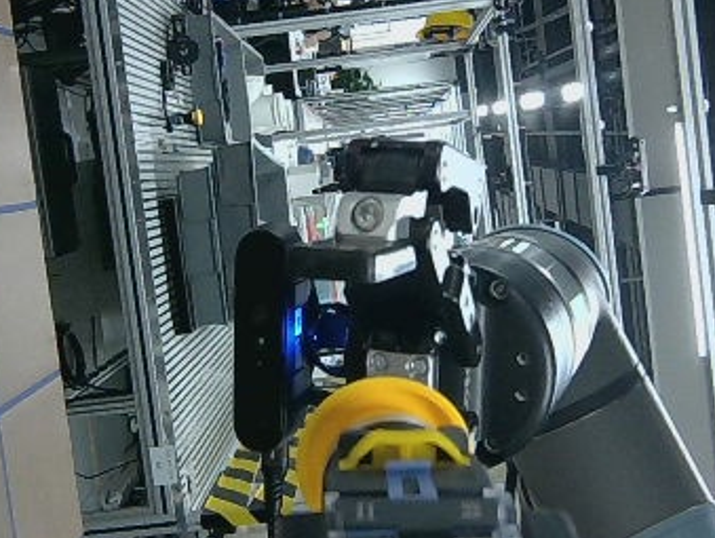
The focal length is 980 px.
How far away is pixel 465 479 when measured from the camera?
0.161m

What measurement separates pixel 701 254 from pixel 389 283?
128.1cm

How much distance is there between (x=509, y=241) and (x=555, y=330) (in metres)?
0.077

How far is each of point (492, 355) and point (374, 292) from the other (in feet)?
0.182

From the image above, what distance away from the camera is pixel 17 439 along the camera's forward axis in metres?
1.225

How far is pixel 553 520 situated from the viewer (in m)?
0.156

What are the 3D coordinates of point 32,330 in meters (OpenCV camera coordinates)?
(-0.435, 0.082, 1.311)

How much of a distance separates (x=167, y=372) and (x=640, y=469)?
1657mm

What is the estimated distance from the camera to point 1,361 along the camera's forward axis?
1196 mm

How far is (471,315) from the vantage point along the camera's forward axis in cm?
28.0

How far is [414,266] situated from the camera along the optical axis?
0.242 m

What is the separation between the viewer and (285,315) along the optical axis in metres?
0.359

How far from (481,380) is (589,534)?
17.2 centimetres

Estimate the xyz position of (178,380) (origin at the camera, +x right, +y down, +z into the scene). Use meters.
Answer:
(-0.380, 0.236, 2.082)

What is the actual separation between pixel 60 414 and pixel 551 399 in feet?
3.848

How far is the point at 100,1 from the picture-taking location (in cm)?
193.1

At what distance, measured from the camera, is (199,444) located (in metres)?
2.186

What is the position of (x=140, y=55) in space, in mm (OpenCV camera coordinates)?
(-468, -460, 2083)
